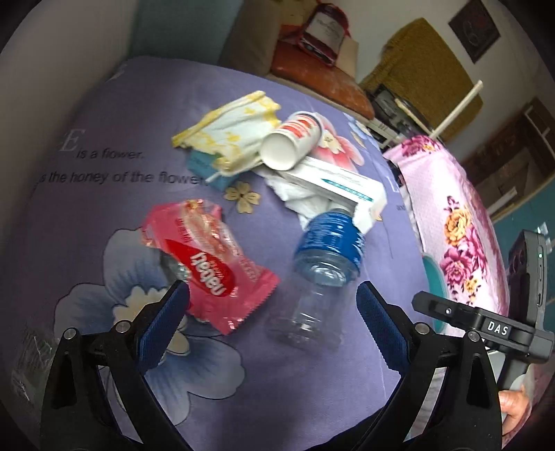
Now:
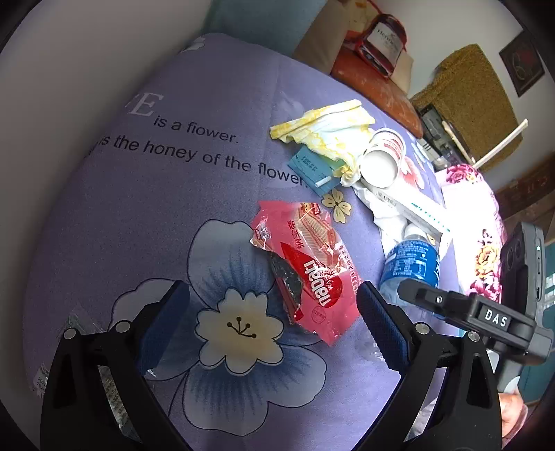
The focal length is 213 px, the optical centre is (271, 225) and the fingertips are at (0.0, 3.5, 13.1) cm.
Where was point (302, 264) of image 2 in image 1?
[189, 257]
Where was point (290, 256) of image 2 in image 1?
[176, 251]
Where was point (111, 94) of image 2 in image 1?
[45, 137]
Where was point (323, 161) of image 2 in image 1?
[210, 157]
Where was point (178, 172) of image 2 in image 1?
[94, 194]
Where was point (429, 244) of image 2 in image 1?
[349, 216]
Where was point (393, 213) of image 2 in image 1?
[307, 193]
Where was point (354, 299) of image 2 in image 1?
[255, 287]
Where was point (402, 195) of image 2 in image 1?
[311, 173]
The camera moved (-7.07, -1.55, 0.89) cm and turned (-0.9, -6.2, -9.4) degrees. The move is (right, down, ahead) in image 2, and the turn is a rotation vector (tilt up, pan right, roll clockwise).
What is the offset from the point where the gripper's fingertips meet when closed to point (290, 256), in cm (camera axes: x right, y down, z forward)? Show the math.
Match in image 1: (176, 251)
Lens distortion: too large to triangulate
Depth ≈ 14.6 cm
Right of the camera = (x - centre x) * depth / focal length = (290 - 271) * 14.6 / 213 = 1.3 cm
Down from the camera = (y - centre y) * depth / focal length = (256 - 225) * 14.6 / 213 = 2.1 cm
From the fingertips = (right, down, depth) - fingertips = (1.3, 2.1, 14.6) - (0.0, 3.5, 13.1) = (1.3, -1.4, 1.5) cm
Would closing now pinch that exact spot? no
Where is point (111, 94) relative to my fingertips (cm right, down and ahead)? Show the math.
Match in image 1: (45, 137)
Lens distortion: too large to triangulate
Depth ≈ 14.2 cm
Right of the camera ≈ -16.7 cm
Down from the camera ≈ -13.6 cm
From the fingertips = (right, down, depth) - fingertips = (-16.7, -13.6, 14.2) - (0.0, 3.5, 13.1) = (-16.7, -17.1, 1.1) cm
Would closing now pinch that exact spot? no
